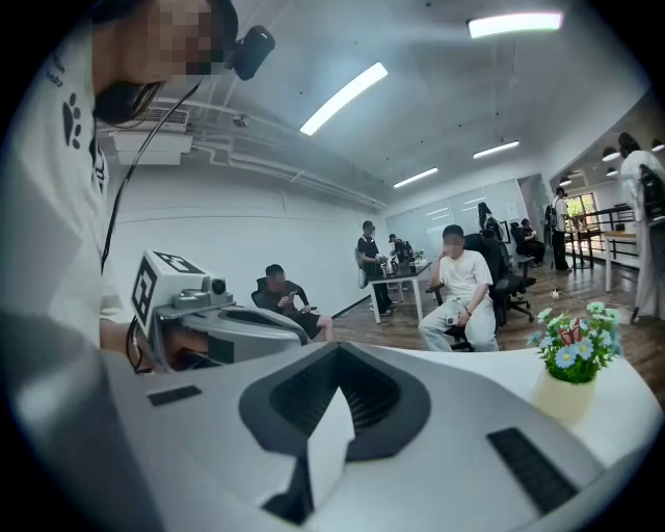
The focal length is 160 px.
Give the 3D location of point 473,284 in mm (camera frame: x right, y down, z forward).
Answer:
(1091, 158, 1026)

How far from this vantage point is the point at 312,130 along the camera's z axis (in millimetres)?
1606

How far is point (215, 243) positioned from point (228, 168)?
1303 mm

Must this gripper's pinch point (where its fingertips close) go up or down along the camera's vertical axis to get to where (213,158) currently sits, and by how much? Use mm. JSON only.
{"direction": "up", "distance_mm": 1438}

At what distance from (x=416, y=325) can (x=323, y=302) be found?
174.7 cm

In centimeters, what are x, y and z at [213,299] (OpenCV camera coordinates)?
(-14.0, 4.0, 14.8)

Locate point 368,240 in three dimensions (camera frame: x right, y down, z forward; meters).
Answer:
(0.537, -0.421, 2.689)

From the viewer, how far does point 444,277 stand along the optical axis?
1234 millimetres

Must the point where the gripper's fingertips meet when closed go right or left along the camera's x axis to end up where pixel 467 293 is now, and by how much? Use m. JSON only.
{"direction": "right", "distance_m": 1.032}

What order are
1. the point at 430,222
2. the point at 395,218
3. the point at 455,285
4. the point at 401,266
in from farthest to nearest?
the point at 395,218
the point at 430,222
the point at 401,266
the point at 455,285

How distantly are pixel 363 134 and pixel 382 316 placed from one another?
375.8cm

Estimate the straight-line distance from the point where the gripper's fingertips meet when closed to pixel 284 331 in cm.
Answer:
3.7

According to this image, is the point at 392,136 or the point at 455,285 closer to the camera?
the point at 455,285

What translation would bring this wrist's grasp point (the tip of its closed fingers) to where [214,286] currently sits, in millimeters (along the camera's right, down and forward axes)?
(-134, -28, 46)

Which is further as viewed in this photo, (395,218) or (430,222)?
(395,218)

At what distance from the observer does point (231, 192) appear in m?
2.069

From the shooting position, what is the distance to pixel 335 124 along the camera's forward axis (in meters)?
2.359

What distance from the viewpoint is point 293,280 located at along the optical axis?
2684mm

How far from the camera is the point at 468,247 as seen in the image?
1.185m

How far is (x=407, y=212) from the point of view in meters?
4.713

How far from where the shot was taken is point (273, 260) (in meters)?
2.477

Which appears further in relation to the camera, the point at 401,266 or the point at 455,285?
the point at 401,266

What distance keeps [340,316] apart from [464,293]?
8.587 ft

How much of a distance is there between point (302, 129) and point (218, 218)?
1.678m

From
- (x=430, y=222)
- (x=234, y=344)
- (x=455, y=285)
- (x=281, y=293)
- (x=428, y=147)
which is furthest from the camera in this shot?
(x=430, y=222)

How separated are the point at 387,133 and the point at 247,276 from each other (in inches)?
156.50

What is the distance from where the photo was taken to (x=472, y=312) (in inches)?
35.40
